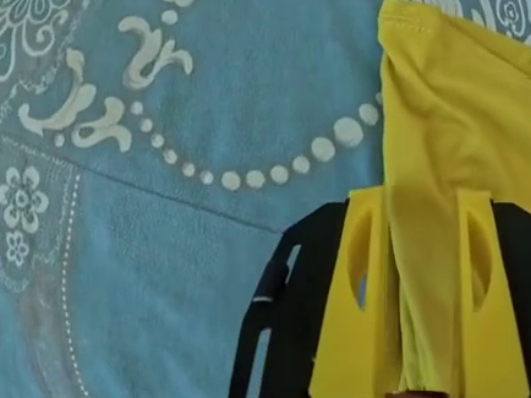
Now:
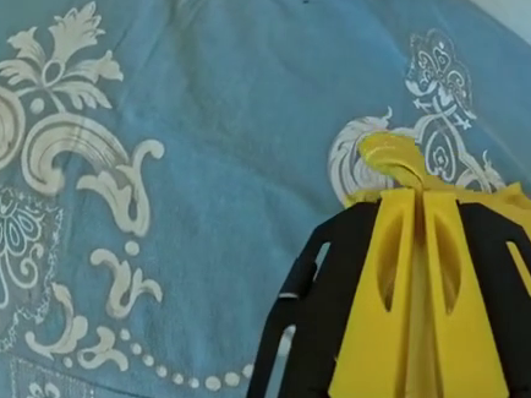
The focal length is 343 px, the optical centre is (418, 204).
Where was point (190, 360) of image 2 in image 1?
[208, 149]
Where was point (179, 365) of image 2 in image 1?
[194, 153]
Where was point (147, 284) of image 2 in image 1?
[177, 55]
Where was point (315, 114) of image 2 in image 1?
out of view
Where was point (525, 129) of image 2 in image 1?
out of view
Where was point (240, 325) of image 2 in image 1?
[277, 115]
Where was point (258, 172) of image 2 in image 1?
out of view
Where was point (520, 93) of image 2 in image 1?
out of view
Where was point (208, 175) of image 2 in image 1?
out of view
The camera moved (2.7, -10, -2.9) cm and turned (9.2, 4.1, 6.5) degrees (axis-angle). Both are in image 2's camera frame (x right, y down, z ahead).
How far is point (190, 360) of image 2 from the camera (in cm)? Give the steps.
Match in image 1: (208, 149)
Lens distortion: too large to triangulate
Estimated depth ≈ 19.5 cm
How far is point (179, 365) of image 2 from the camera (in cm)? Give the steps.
Match in image 1: (194, 153)
Lens distortion: too large to triangulate
Estimated depth ≈ 18.9 cm
